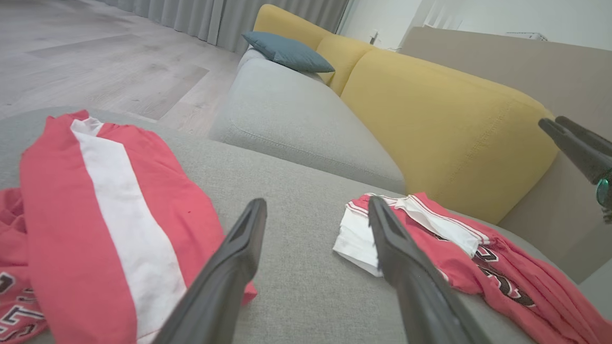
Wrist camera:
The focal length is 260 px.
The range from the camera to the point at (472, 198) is 71.7 cm.
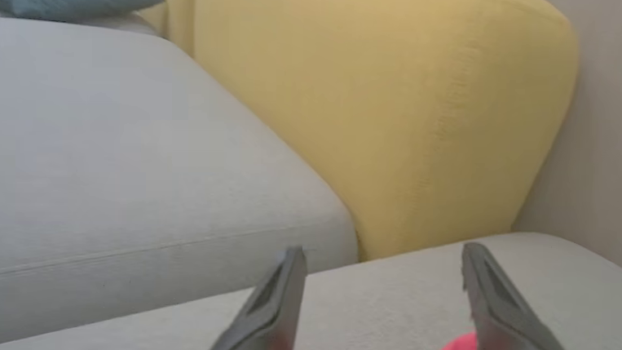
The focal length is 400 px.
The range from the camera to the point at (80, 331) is 30.2 cm.
